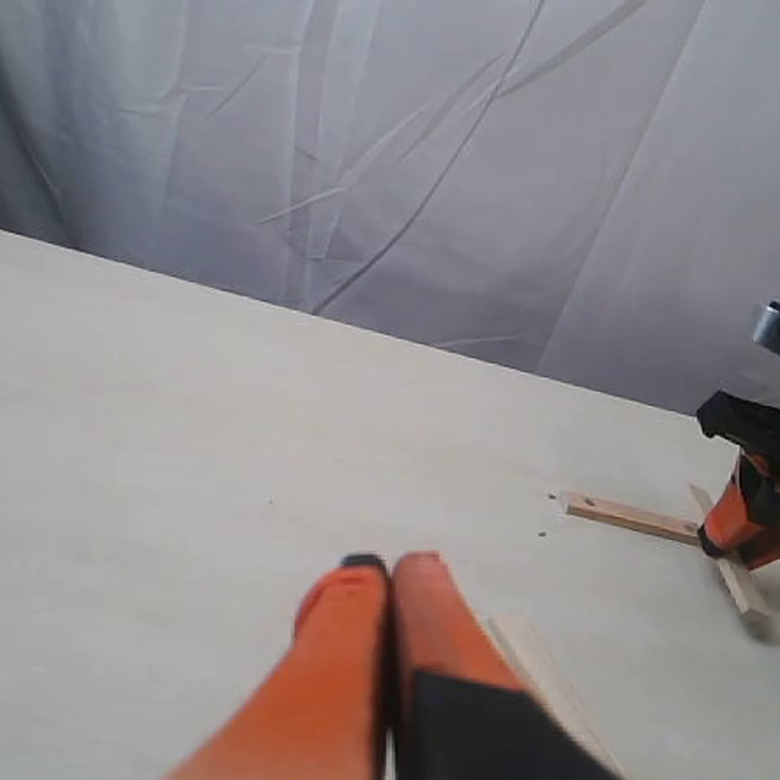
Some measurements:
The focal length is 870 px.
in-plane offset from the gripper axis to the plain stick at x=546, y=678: right by 7.6cm, down by 20.7cm
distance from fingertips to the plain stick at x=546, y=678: 32.7cm
